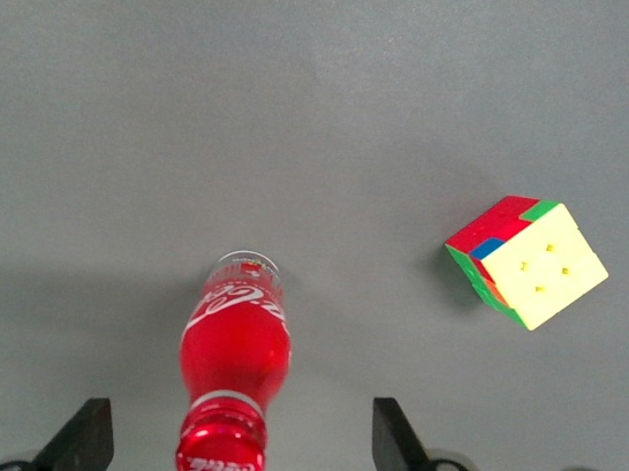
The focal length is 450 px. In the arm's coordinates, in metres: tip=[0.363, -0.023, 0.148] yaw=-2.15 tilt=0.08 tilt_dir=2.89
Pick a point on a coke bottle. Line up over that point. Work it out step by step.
Coke bottle: at (235, 348)
Where the gripper would land: (237, 406)
Offset right in the picture ≈ -0.001 m
Offset up in the picture ≈ 0.011 m
Picture right, in the arm's axes = (cos(yaw), sin(yaw)) = (cos(-2.15), sin(-2.15)) = (-0.547, -0.837)
Picture up, in the arm's axes = (-sin(yaw), cos(yaw)) = (0.837, -0.547)
Move = offset right × picture right + offset up × picture up = -0.001 × (-0.547, -0.837) + 0.011 × (0.837, -0.547) = (0.010, -0.005) m
New position = tip + move = (0.363, -0.023) + (0.010, -0.005) = (0.373, -0.028) m
Distance to move = √(0.010² + (-0.005)²) = 0.011 m
Lined up before the move (within 0.02 m)? 0.011 < 0.02, so yes
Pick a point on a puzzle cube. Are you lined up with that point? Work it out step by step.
Puzzle cube: at (525, 261)
Where the gripper would land: (237, 406)
Offset right in the picture ≈ 0.168 m
Offset up in the picture ≈ 0.023 m
Picture right, in the arm's axes = (cos(yaw), sin(yaw)) = (cos(-2.15), sin(-2.15)) = (-0.547, -0.837)
Picture up, in the arm's axes = (-sin(yaw), cos(yaw)) = (0.837, -0.547)
Move = offset right × picture right + offset up × picture up = 0.168 × (-0.547, -0.837) + 0.023 × (0.837, -0.547) = (-0.073, -0.153) m
New position = tip + move = (0.363, -0.023) + (-0.073, -0.153) = (0.290, -0.176) m
Distance to move = √((-0.073)² + (-0.153)²) = 0.170 m
Lined up (within 0.02 m)? 0.170 ≥ 0.02, so no
